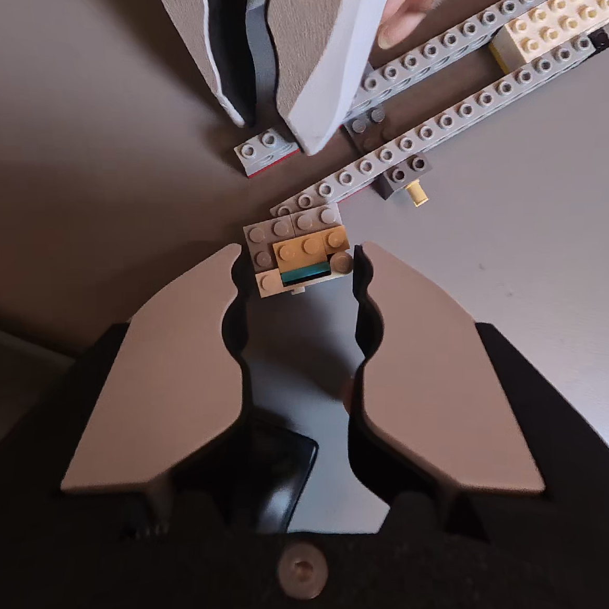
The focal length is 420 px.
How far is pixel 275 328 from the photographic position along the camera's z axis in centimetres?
15.5

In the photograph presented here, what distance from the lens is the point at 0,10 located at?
0.149 meters

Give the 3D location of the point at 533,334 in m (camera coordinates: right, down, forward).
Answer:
(0.085, 0.010, 0.158)

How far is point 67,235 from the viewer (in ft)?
0.499

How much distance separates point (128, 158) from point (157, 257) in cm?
3.9

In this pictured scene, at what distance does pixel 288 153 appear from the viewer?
5.94 inches

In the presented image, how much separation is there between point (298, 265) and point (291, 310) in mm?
25

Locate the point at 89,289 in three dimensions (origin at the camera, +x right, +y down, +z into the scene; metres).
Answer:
(-0.079, -0.007, 0.153)

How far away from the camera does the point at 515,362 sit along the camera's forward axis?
8.5 centimetres

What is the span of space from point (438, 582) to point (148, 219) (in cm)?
14.1

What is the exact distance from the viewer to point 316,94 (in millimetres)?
110

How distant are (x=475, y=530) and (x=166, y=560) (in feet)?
0.137

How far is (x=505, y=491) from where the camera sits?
2.53 inches

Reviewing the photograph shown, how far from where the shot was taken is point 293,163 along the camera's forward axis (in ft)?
0.505

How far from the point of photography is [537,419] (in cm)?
7.4

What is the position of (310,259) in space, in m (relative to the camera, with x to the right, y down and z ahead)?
(0.002, -0.016, 0.135)
